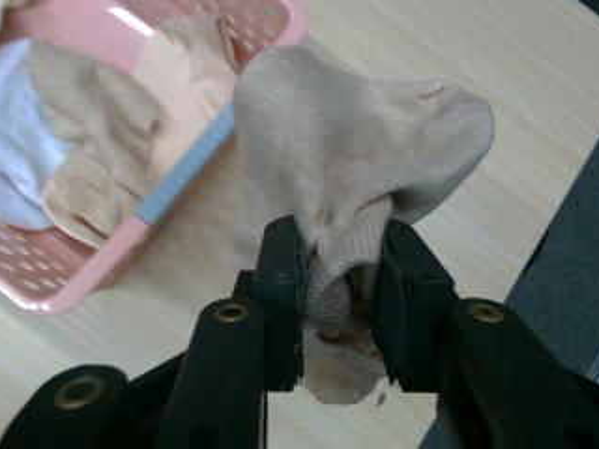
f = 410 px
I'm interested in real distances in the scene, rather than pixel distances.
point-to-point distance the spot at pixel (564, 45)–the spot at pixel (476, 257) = 0.200 metres
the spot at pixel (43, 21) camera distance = 0.292 metres
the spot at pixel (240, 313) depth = 0.073 metres
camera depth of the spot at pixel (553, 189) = 0.320 metres
